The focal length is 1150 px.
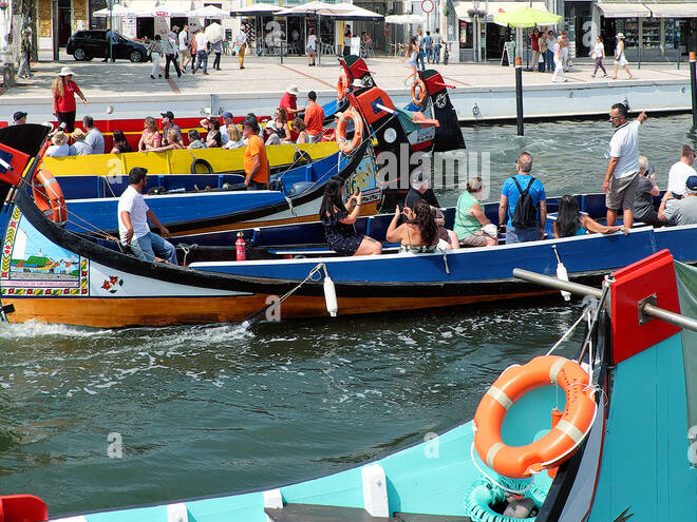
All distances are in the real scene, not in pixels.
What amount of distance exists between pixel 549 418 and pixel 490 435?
52 centimetres

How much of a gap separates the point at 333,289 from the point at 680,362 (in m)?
7.01

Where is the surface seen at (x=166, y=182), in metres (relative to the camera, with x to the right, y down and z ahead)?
(-2.89, -1.25, 18.53)

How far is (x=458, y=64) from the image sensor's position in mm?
44225

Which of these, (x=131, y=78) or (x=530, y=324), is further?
(x=131, y=78)

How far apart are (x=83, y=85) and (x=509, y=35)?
18567 mm

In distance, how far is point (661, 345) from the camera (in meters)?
5.78

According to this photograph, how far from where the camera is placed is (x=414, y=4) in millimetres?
48918

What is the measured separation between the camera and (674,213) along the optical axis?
1380 cm

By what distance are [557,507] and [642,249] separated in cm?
863

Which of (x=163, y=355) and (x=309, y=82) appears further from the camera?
(x=309, y=82)

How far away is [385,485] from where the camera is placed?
257 inches

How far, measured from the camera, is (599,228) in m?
13.8

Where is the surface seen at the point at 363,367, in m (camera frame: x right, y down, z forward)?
(0.16, 1.09, 11.86)

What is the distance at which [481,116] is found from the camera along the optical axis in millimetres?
31695

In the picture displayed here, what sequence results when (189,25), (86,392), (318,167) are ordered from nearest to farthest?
(86,392) < (318,167) < (189,25)

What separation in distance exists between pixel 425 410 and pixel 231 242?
531 centimetres

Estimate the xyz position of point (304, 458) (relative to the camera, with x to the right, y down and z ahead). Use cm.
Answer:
(-35, 162, 954)

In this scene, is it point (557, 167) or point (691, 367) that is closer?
point (691, 367)

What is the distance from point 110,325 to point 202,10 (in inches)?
1461

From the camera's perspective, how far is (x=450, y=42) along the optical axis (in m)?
45.9

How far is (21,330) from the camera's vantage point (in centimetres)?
1248

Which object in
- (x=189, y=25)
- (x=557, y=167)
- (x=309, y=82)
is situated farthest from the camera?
(x=189, y=25)
